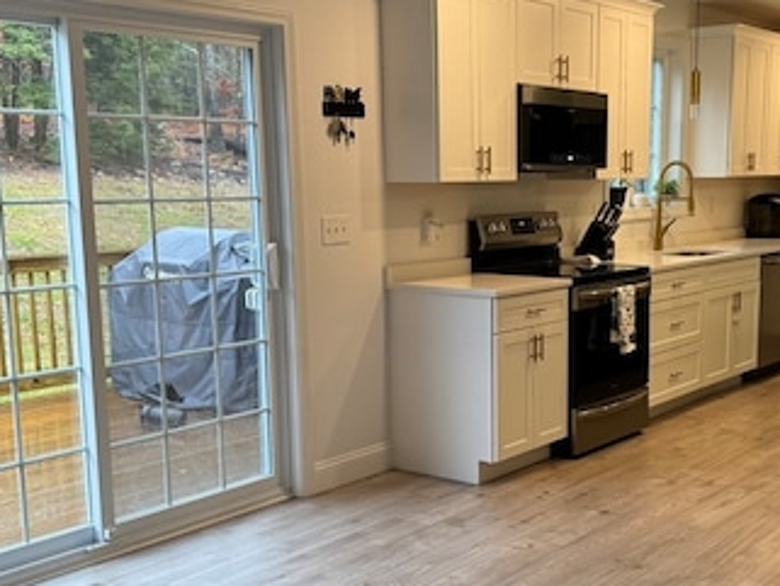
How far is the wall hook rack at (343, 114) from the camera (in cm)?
452.1
